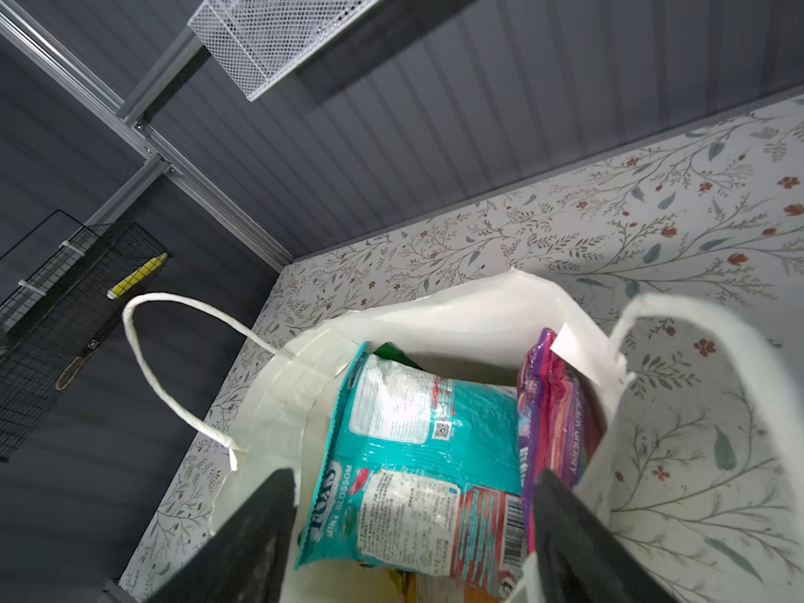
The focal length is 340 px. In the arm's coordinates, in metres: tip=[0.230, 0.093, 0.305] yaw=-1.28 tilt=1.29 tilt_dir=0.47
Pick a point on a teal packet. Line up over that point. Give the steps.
Teal packet: at (416, 505)
Going straight down, the gripper lands at: (602, 587)
Error right in the image ≈ -0.064 m
Error up in the image ≈ 0.026 m
Image right, in the arm's axes = (cos(yaw), sin(yaw)) = (cos(-1.28), sin(-1.28)) = (0.287, -0.958)
Image up, in the arm's axes = (-sin(yaw), cos(yaw)) = (0.958, 0.287)
Move = error right * image right + error up * image up = -0.064 * (0.287, -0.958) + 0.026 * (0.958, 0.287) = (0.007, 0.069) m
Target = tip + move = (0.230, 0.093) + (0.007, 0.069) = (0.237, 0.162) m
Distance to move = sqrt(0.007^2 + 0.069^2) = 0.069 m
Already lined up (within 0.02 m)? 0.069 >= 0.02, so no
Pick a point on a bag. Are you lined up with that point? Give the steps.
Bag: at (470, 329)
Going straight down, the gripper lands at: (602, 587)
Error right in the image ≈ -0.007 m
Error up in the image ≈ 0.114 m
Image right, in the arm's axes = (cos(yaw), sin(yaw)) = (cos(-1.28), sin(-1.28)) = (0.287, -0.958)
Image up, in the arm's axes = (-sin(yaw), cos(yaw)) = (0.958, 0.287)
Move = error right * image right + error up * image up = -0.007 * (0.287, -0.958) + 0.114 * (0.958, 0.287) = (0.107, 0.039) m
Target = tip + move = (0.230, 0.093) + (0.107, 0.039) = (0.337, 0.132) m
Distance to move = sqrt(0.107^2 + 0.039^2) = 0.114 m
Lined up (within 0.02 m)? 0.114 >= 0.02, so no
